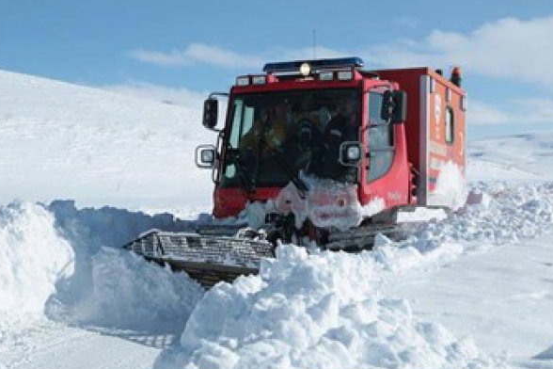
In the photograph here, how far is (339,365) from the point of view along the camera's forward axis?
3379 millimetres

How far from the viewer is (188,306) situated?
6611 mm

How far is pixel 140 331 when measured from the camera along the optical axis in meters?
6.07

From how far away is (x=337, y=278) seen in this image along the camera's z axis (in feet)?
14.5

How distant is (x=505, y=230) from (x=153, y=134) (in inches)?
1024

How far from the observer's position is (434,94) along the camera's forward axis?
31.1 feet

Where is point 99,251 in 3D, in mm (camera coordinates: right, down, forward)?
(-1663, 631, 7072)

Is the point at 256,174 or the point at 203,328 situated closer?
the point at 203,328

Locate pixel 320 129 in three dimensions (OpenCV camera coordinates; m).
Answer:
(0.46, -0.58, 7.92)

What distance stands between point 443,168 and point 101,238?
14.8 ft

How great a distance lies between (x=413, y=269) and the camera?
20.3 ft

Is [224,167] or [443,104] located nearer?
[224,167]

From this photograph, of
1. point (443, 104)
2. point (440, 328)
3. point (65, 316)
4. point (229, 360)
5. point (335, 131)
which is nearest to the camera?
point (229, 360)

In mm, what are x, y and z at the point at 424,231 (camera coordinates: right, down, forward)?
(1582, 497, 8012)

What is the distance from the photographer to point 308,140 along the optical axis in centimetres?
789

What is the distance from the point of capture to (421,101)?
30.2ft

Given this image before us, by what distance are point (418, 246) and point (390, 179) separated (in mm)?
1175

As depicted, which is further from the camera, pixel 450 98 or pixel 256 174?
pixel 450 98

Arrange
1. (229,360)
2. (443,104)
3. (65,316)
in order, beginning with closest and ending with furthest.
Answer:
1. (229,360)
2. (65,316)
3. (443,104)

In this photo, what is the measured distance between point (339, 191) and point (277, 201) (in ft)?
2.13

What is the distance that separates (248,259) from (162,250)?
33.6 inches

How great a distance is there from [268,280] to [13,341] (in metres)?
2.18

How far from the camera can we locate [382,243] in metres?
7.15
